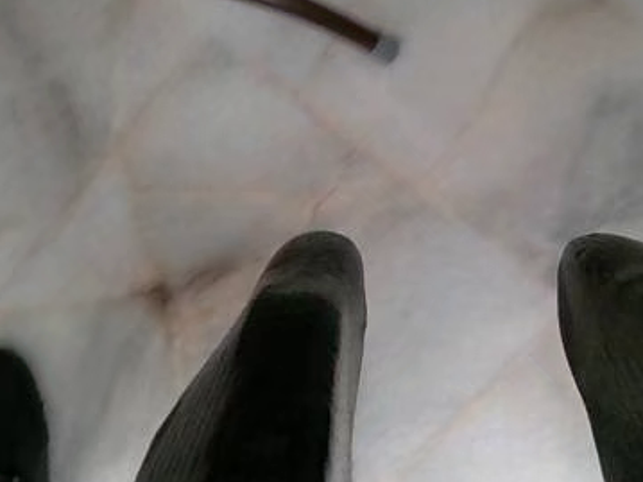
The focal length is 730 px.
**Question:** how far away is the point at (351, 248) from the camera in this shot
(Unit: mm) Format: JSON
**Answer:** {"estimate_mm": 95}

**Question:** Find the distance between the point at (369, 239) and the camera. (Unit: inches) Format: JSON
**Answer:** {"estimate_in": 26.1}

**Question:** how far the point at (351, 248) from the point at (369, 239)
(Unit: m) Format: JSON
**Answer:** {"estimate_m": 0.570}

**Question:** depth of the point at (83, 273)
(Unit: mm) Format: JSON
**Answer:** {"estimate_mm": 688}

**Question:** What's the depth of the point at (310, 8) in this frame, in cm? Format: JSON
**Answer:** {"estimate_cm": 60.1}

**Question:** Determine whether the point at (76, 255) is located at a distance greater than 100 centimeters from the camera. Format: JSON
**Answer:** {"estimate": false}

